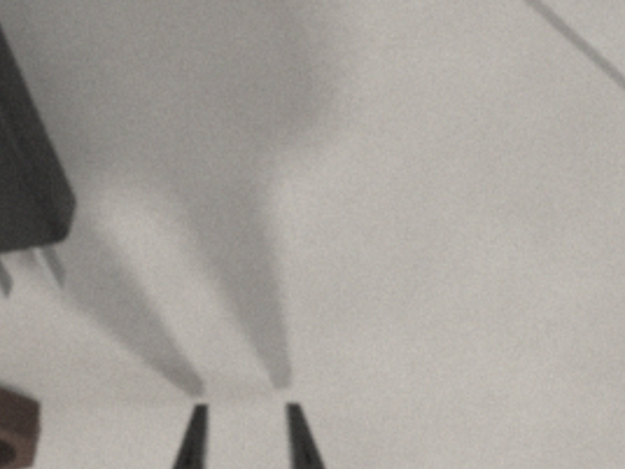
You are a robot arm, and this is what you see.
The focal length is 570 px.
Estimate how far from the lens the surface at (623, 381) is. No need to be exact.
Around 20 centimeters
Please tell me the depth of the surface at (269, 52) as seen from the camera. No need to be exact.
Around 11 centimeters
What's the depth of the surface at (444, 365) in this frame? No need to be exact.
Around 18 centimeters
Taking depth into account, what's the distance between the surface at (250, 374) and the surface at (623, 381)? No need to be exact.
Around 13 centimeters
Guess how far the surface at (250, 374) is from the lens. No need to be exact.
Around 17 centimeters
